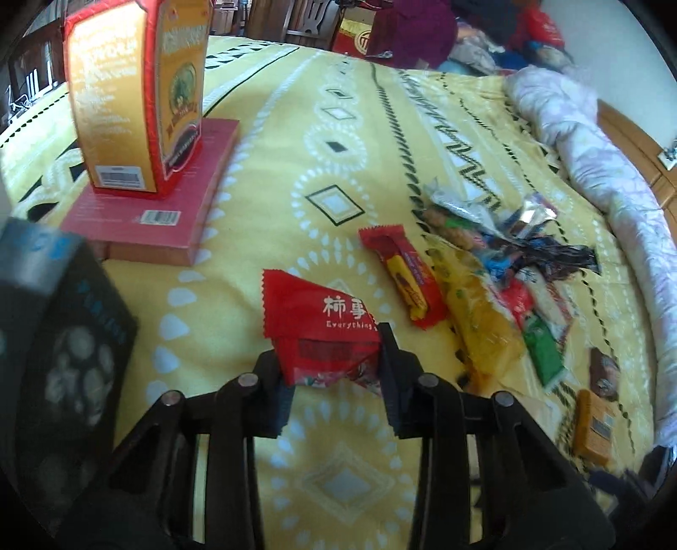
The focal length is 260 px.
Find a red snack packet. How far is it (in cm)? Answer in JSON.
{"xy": [417, 285], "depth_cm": 16.9}
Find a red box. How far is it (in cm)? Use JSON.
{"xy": [121, 228], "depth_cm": 12.7}
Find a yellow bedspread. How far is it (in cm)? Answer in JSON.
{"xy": [342, 140], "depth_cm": 27.6}
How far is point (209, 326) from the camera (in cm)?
12.7
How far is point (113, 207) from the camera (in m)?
0.131
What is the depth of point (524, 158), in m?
0.498
